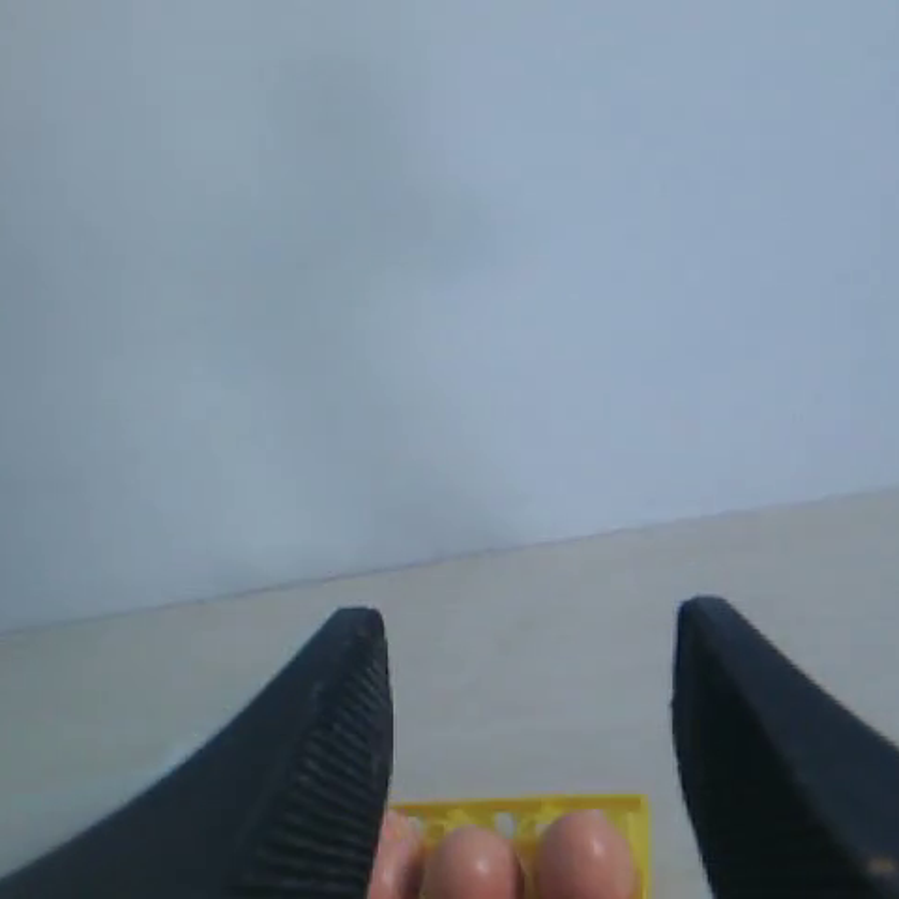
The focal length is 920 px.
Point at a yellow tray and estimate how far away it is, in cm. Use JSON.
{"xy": [523, 815], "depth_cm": 44.2}
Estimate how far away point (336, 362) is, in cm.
61.1
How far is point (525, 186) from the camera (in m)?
0.543
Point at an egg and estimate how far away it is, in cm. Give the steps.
Pixel: (585, 856)
Endpoints: (536, 854), (632, 854)
Apparent span = 632 − 536 = 96 px
Actual span ≈ 4.0 cm
Distance = focal length × actual span / apparent span = 920 × 4.0 / 96 = 38.3 cm
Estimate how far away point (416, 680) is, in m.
0.594
